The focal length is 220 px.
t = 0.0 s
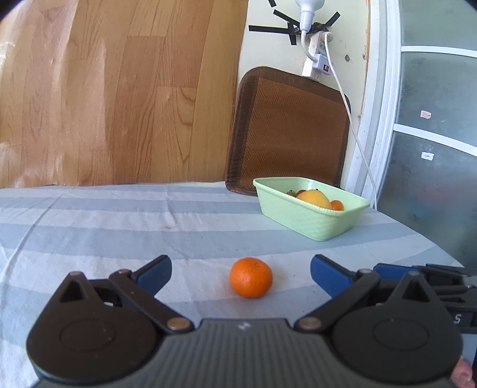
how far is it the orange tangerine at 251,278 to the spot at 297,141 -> It's about 47.0 cm.
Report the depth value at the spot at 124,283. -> Its depth is about 8.2 cm.
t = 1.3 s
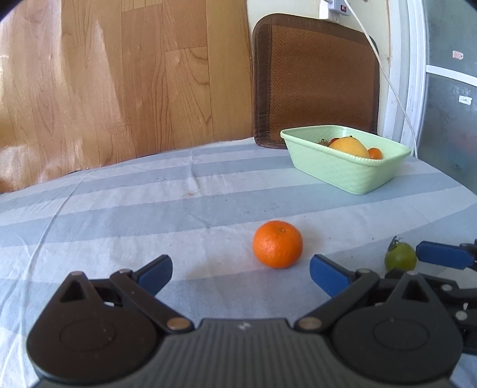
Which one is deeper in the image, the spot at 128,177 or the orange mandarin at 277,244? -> Probably the spot at 128,177.
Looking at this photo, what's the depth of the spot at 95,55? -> The depth is 30.6 cm.
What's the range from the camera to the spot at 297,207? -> Looks like 23.6 cm.
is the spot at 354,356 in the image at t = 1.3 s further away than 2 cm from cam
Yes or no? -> Yes.
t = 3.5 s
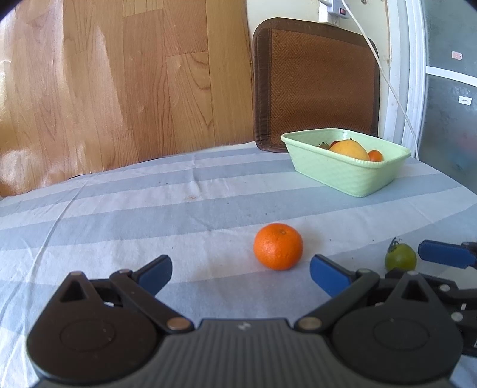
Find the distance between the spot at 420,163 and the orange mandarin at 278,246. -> About 46.5 cm, straight-line.
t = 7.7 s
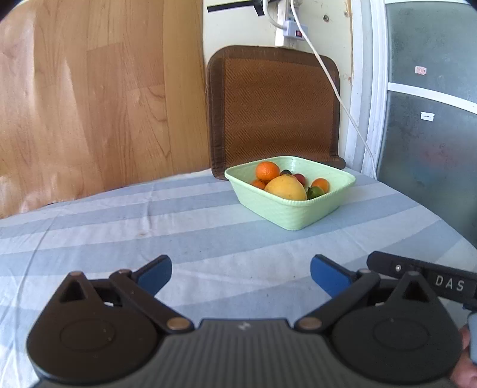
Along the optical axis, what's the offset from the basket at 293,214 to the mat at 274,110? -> By about 23.6 cm.
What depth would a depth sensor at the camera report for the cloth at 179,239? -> Maybe 28.4 cm.
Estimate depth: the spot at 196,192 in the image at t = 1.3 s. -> 27.3 cm.
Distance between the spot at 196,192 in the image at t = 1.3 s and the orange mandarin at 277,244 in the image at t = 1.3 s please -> The distance is about 15.1 cm.
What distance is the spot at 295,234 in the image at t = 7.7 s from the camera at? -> Looks like 29.2 cm.
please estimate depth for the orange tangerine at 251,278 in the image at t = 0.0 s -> Roughly 17.7 cm from the viewpoint.
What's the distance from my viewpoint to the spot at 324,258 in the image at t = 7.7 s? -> The camera is 12.8 cm from the spot at 324,258 in the image at t = 7.7 s.
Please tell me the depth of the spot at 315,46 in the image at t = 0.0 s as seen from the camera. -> Approximately 44.5 cm.
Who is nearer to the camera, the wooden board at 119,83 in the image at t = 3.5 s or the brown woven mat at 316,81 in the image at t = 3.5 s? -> The wooden board sits closer.
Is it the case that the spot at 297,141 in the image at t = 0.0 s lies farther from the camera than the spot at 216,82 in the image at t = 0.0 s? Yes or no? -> Yes.
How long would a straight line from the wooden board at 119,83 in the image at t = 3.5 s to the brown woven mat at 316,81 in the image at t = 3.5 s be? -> Estimated: 44.4 cm.
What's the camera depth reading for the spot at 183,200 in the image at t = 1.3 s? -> Around 25.8 cm.
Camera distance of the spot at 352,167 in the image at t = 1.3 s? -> I'd estimate 23.3 cm.
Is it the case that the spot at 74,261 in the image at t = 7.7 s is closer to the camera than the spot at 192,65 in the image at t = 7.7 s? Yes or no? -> Yes.
